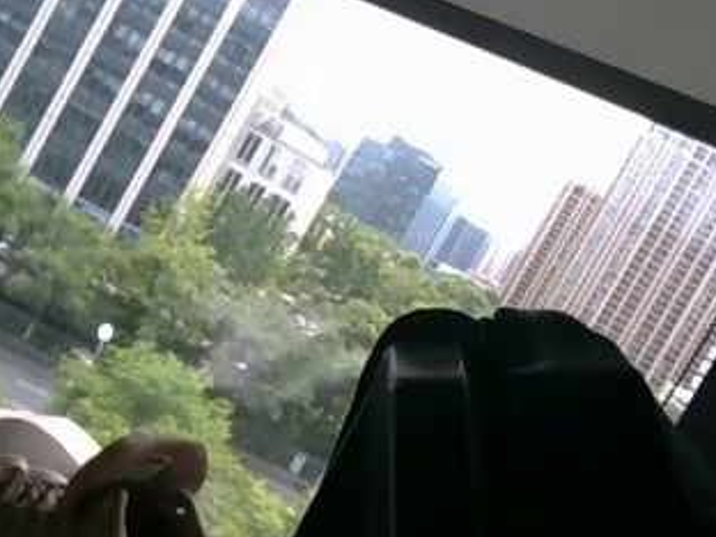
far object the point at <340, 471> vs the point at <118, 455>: The point at <118, 455>.
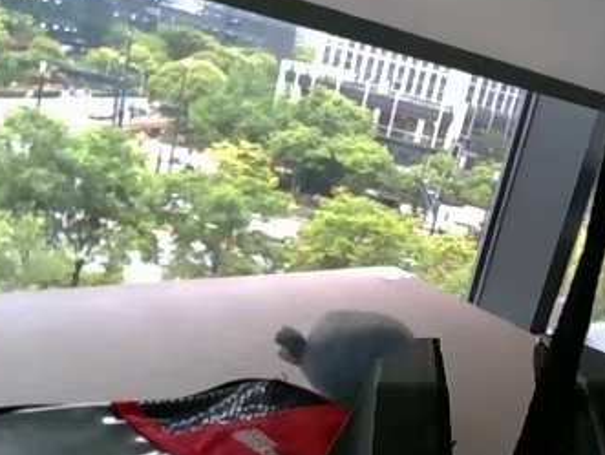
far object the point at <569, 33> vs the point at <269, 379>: The point at <569, 33>.
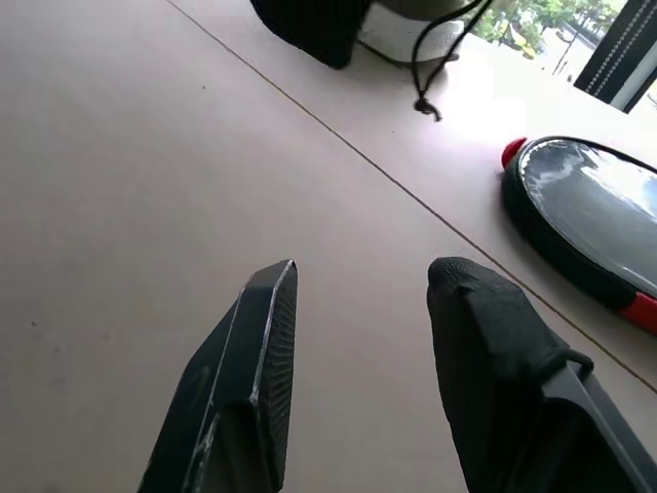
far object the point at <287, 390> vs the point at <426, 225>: The point at <426, 225>.
